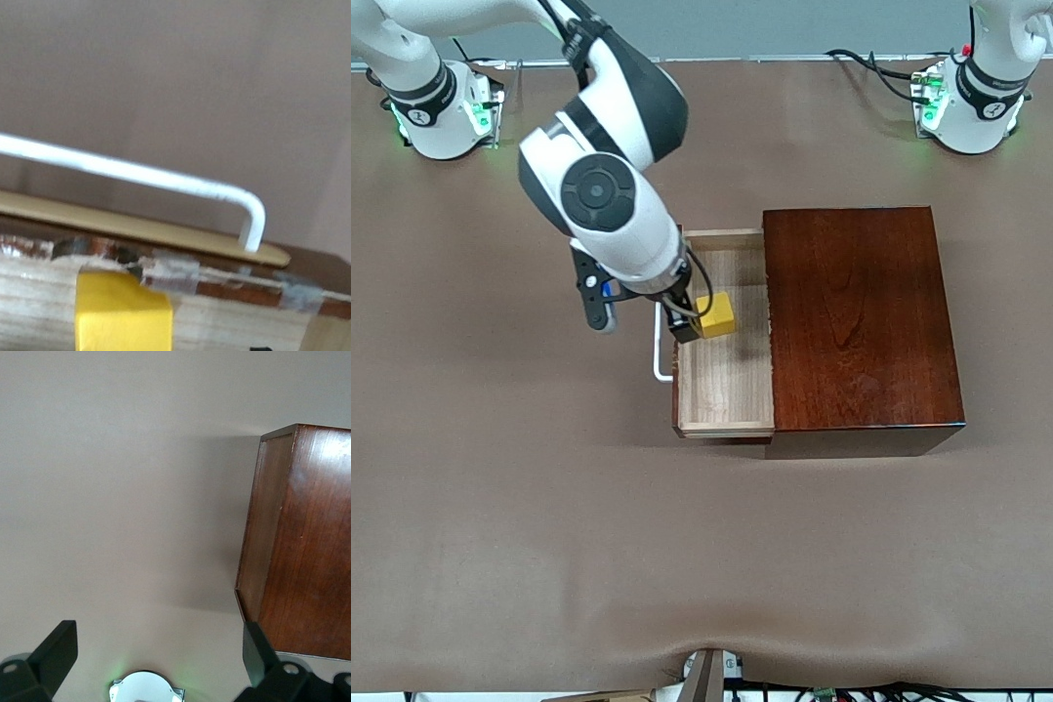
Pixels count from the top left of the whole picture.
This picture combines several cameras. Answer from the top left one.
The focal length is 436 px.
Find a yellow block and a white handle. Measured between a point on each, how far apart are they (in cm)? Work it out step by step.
Yellow block: pixel (123, 336), depth ≈ 21.2 cm
White handle: pixel (97, 168), depth ≈ 21.0 cm
Offset across the image ≈ 8.3 cm
Depth offset = 21.2 − 21.0 = 0.2 cm
Distance = √(offset across the image² + depth offset²) = √(8.3² + 0.2²) = 8.3 cm
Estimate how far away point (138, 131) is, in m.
0.355
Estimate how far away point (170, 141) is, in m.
0.361
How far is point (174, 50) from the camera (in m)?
0.339
